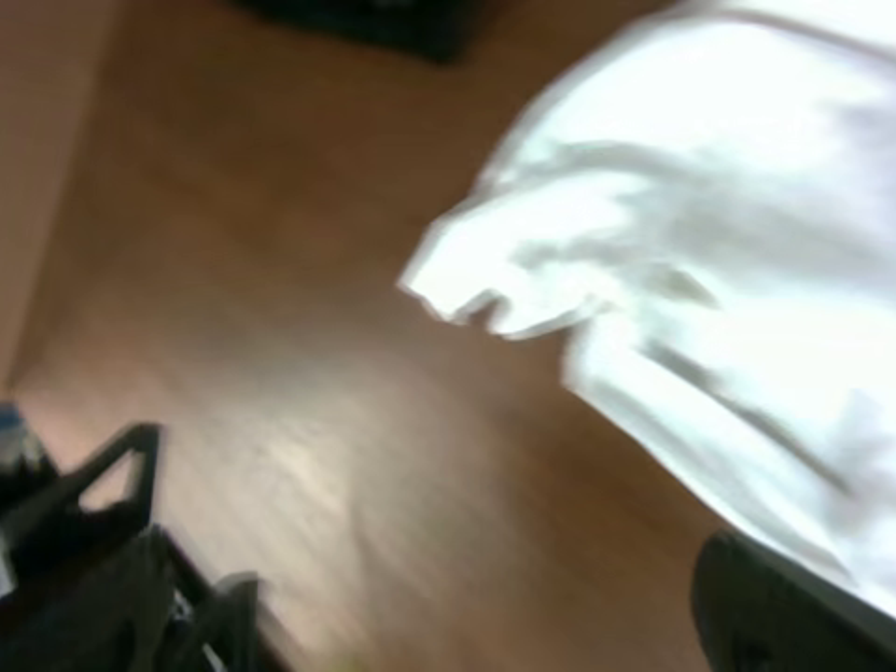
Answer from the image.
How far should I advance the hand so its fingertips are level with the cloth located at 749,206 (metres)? 0.223 m
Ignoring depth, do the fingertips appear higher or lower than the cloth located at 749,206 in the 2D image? Lower
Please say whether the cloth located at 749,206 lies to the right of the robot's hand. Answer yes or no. Yes
